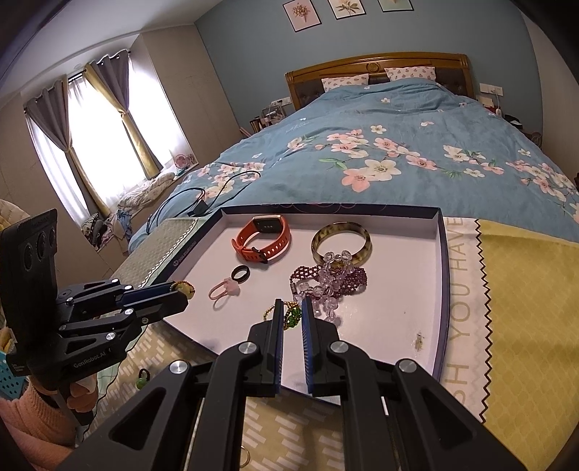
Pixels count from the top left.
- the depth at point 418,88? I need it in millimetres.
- ~1104 millimetres
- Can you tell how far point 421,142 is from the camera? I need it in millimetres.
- ~586 millimetres
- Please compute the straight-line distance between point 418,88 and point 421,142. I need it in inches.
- ~43.3 inches
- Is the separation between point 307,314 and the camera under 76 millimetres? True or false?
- False
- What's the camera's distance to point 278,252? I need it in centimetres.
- ~25.2 centimetres
